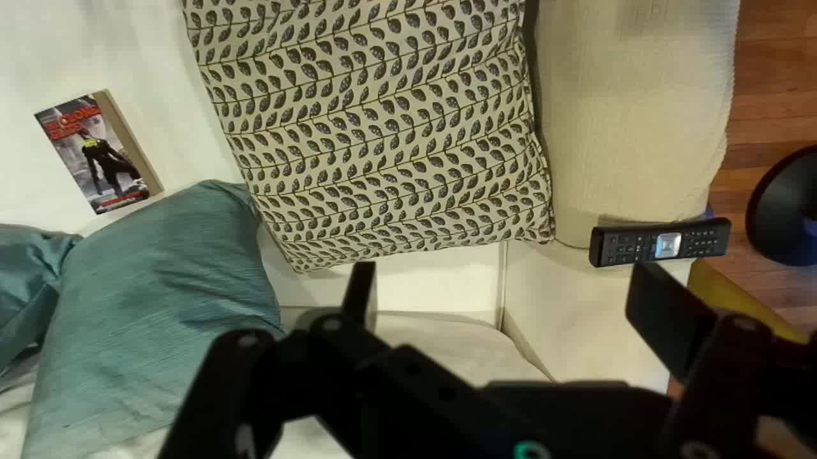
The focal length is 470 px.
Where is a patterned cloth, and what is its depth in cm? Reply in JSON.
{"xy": [370, 90], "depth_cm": 55.9}
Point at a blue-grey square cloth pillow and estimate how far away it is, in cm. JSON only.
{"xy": [166, 284], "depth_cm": 66.9}
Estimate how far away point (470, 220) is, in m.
0.65
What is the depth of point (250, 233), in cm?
76.4
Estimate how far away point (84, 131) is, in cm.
71.5
